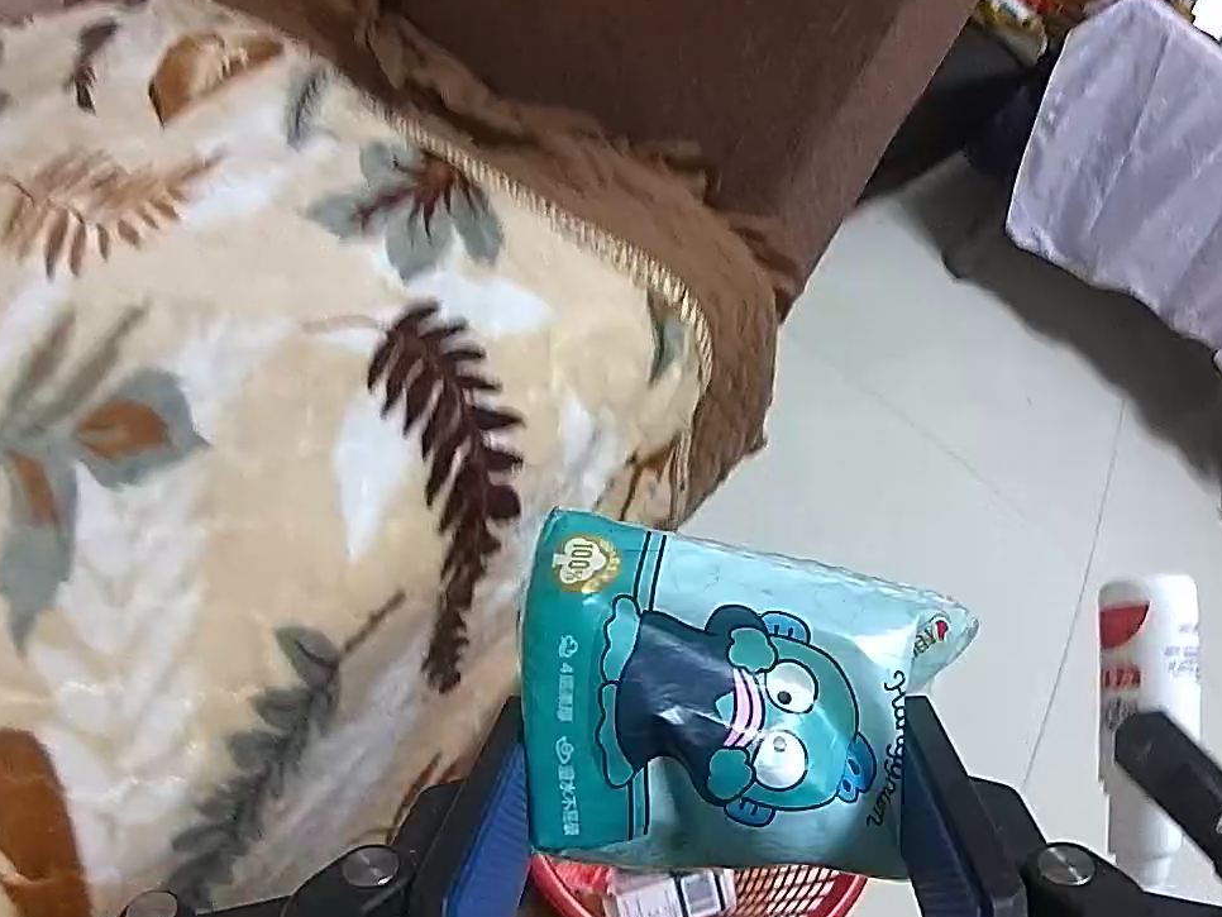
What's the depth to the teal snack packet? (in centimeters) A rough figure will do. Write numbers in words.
ten centimetres
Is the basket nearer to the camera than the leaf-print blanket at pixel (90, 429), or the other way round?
the leaf-print blanket
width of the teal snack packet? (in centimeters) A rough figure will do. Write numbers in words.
five centimetres
